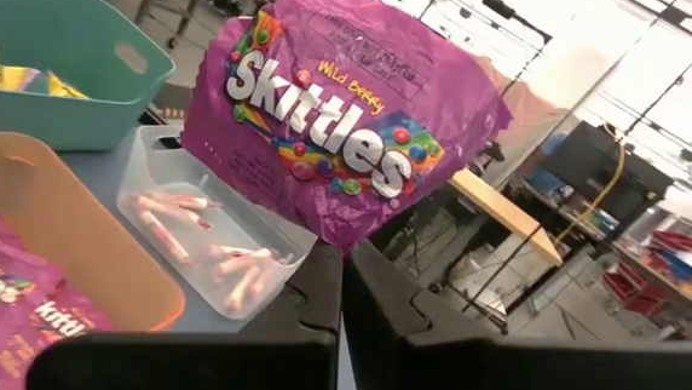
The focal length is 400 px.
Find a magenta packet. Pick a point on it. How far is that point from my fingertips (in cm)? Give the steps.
Where the fingertips would meet: pixel (346, 249), depth ≈ 10.9 cm
Magenta packet: pixel (359, 107), depth ≈ 10.1 cm
Ahead = object depth − fingertip depth = 10.1 − 10.9 = -0.8 cm
Right of the fingertips ≈ 0.3 cm
Down from the fingertips ≈ -3.8 cm
Distance = √(ahead² + right² + down²) = √((-0.8)² + 0.3² + (-3.8)²) = 3.9 cm
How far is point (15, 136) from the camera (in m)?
0.279
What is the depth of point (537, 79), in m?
3.428
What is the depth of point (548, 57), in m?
3.412
